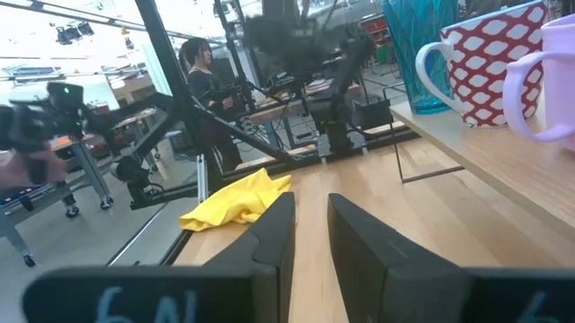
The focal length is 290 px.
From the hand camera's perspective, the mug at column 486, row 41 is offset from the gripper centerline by 6.5 cm up.
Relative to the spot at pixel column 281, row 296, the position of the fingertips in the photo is higher.
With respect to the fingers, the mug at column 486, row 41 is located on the right.
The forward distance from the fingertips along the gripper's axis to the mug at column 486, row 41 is 19.2 cm.
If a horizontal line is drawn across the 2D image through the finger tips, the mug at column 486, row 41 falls above it.
